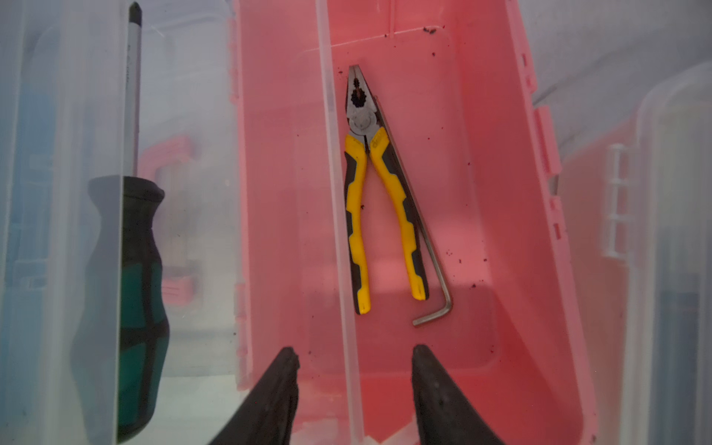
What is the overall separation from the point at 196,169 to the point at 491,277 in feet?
0.830

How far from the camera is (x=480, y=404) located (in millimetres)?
160

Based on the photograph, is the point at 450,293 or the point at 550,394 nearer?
the point at 550,394

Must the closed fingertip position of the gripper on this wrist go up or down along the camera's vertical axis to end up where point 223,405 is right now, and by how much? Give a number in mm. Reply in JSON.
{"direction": "down", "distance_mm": 84}

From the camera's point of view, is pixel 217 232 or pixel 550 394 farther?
pixel 217 232

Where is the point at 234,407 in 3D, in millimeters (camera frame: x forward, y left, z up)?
(192, 90, -135)

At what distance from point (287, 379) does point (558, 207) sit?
0.134 metres

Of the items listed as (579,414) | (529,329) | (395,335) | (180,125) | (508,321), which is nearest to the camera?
(579,414)

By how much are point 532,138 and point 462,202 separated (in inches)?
2.84

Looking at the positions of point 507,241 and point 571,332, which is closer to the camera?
point 571,332

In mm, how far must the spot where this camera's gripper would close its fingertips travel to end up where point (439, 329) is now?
110

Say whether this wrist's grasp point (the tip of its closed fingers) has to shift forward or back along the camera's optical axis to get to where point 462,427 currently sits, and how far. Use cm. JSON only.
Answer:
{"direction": "back", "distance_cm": 3.6}

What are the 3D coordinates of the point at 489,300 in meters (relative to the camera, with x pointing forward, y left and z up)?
(0.180, -0.099, -0.055)

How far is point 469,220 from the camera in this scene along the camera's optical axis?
18.7cm

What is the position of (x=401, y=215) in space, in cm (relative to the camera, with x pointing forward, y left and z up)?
(18.5, -3.7, 0.3)

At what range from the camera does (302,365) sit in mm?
190

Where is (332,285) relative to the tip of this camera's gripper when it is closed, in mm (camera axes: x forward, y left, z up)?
(98, 15, 3)

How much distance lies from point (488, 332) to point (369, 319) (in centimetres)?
8.5

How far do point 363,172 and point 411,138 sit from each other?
0.047m

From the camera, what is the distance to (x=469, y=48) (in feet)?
0.578

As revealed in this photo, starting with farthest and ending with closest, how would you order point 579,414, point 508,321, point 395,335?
1. point 395,335
2. point 508,321
3. point 579,414

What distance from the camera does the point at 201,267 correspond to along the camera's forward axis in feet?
0.682

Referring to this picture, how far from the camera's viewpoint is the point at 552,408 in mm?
125

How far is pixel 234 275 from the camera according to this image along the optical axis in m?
0.204

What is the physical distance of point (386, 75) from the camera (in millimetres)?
206

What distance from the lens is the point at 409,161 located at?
0.644 feet

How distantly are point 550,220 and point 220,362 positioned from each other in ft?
0.780
